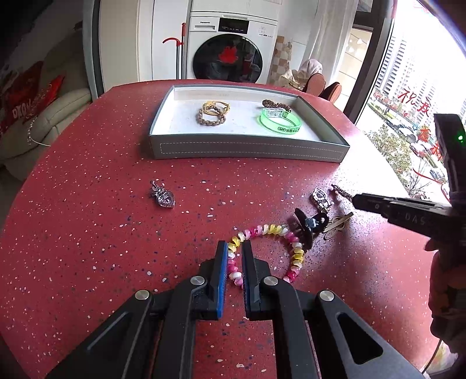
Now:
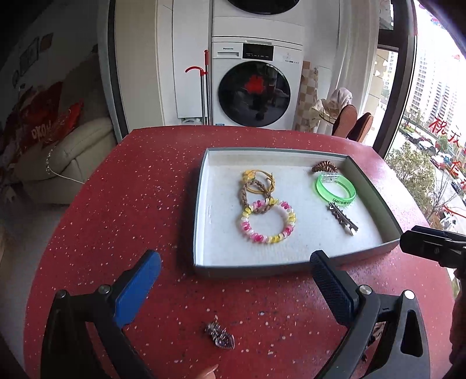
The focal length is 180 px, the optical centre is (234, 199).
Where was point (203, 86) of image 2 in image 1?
[178, 55]
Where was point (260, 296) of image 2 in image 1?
[203, 170]
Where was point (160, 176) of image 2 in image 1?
[134, 109]
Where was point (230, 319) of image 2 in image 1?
[175, 185]
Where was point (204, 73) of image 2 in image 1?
[180, 43]
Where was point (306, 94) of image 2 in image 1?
[278, 66]
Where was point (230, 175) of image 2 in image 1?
[192, 105]
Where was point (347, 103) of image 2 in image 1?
[316, 72]
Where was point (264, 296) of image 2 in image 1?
[206, 170]
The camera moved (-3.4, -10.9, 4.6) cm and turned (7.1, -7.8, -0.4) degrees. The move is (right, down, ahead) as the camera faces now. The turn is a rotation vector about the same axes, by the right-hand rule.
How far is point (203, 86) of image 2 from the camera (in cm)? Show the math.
Same point in image 1: (178, 55)
Lens distortion: too large to triangulate
Depth by eye ≈ 85.6 cm
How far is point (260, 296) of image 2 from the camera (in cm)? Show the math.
Same point in image 1: (203, 170)
Lens distortion: too large to triangulate
Depth by eye ≈ 16.5 cm
